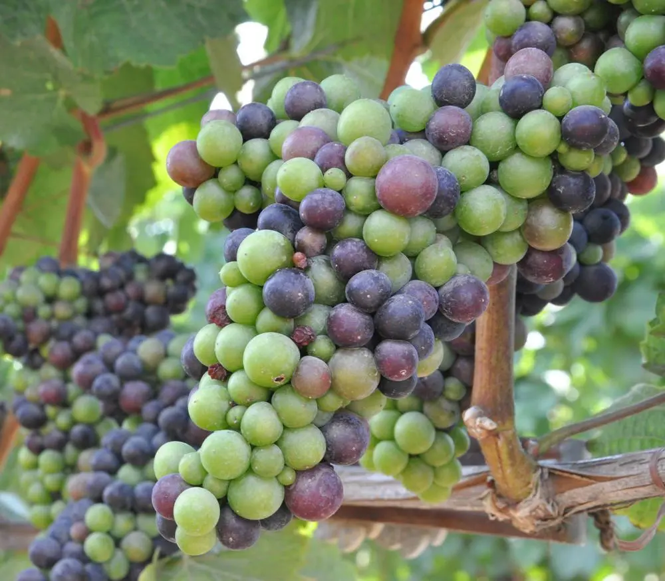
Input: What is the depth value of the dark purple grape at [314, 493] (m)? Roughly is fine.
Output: The camera is 0.29 meters from the dark purple grape at [314, 493].
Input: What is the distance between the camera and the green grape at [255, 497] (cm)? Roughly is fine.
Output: 28 centimeters or so.
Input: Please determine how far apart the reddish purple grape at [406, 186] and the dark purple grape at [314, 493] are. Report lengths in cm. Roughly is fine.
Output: Just about 8 centimeters.
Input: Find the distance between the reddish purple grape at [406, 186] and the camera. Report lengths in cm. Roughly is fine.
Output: Looks like 30 centimeters.
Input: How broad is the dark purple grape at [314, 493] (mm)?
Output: The dark purple grape at [314, 493]: about 15 millimeters.
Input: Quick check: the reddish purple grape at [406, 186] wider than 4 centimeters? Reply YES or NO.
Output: NO
